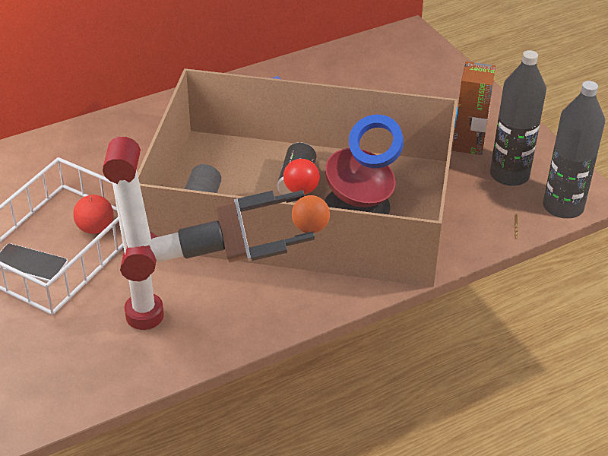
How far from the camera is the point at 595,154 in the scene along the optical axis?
226.8 centimetres

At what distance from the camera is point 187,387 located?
2.02 metres

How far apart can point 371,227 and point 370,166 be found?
26.3 cm

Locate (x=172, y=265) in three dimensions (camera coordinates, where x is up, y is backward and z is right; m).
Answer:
(-0.076, -2.253, -0.263)

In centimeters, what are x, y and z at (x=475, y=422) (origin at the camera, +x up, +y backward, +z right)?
(-47.9, -275.7, 42.1)

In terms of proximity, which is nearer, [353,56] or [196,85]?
[196,85]

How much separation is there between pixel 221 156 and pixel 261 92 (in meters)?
0.17

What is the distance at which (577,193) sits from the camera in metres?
2.32

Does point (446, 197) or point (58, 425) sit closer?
point (58, 425)

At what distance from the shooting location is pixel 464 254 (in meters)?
2.28

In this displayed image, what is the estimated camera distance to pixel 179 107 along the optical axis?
96.21 inches

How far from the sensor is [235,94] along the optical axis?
2.48 meters

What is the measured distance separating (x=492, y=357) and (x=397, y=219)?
36.57 inches

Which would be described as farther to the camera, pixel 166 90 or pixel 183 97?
pixel 166 90

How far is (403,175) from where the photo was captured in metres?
2.46

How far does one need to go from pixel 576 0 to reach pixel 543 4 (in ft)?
0.43

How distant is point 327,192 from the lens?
2418 millimetres
